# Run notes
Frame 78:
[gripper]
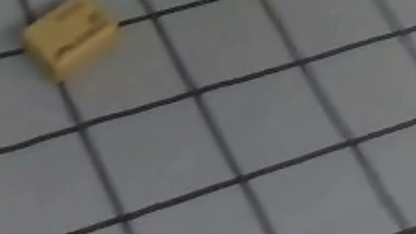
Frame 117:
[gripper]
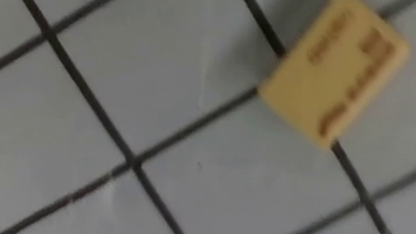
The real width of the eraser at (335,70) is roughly 2.6cm.
